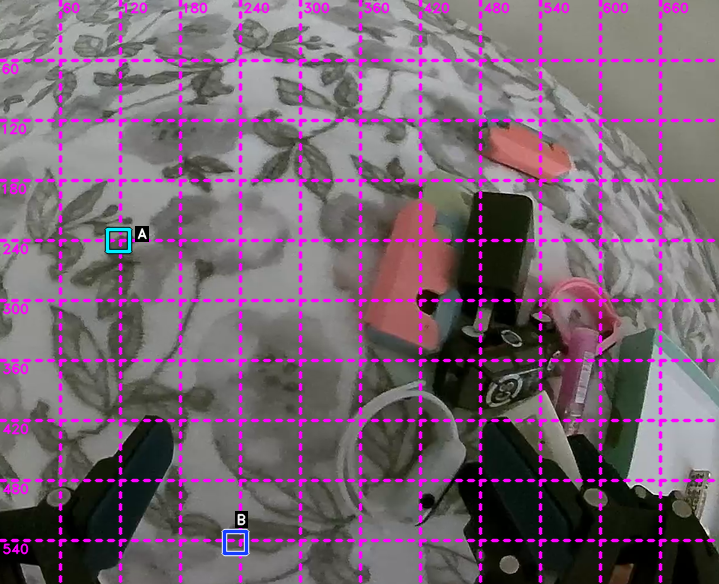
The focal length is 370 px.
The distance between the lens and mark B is 12.2 cm.
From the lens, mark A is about 14.9 cm away.
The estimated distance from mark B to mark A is 15.1 cm.
